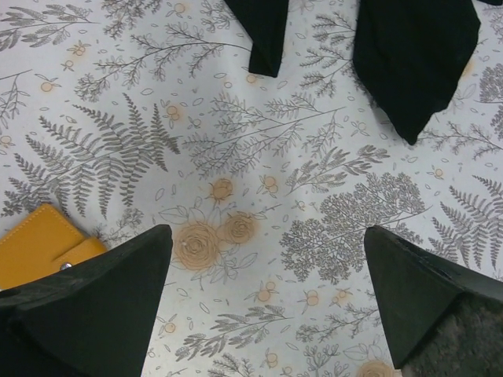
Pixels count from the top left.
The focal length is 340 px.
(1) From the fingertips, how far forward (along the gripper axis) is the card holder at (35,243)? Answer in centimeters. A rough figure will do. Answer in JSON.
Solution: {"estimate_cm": 6}
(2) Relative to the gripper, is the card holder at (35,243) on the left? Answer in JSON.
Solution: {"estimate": true}
